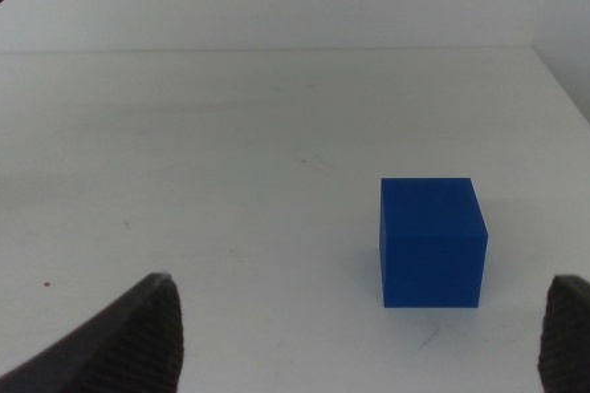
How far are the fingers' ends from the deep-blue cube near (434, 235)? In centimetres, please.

About 18.2 cm

